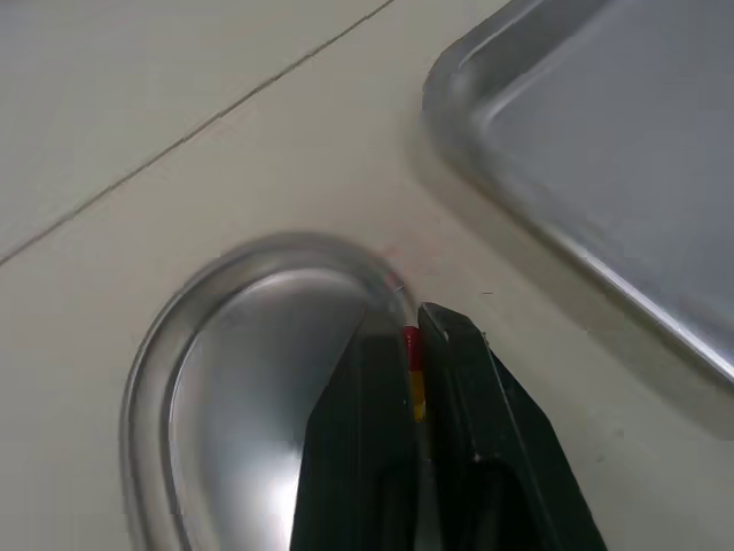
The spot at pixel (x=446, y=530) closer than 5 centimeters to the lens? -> No.
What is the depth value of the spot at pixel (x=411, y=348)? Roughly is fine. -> 9 centimeters.
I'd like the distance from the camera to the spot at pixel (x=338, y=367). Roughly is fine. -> 7 centimeters.
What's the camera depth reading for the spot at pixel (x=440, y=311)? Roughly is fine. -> 9 centimeters.
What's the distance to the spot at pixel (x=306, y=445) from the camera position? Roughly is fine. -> 6 centimeters.
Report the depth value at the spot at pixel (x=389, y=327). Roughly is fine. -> 8 centimeters.
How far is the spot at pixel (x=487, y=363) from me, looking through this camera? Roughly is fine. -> 7 centimeters.
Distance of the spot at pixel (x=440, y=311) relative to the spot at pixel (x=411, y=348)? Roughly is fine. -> 1 centimeter.
